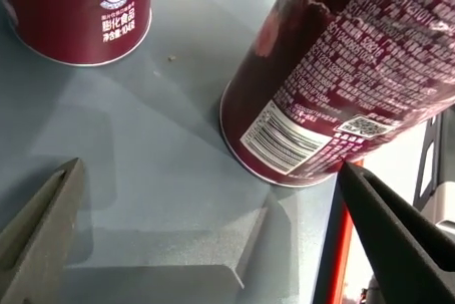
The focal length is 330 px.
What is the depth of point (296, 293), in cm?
13.8
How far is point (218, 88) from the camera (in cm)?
16.3
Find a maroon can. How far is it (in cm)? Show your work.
Location: (83, 33)
Edges: (16, 33), (146, 33)
Span in pixels = 146 - 16 = 130 px
True span ≈ 5.7 cm
Distance = focal length × true span / span in pixels = 330 × 5.7 / 130 = 14.5 cm
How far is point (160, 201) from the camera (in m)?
0.14
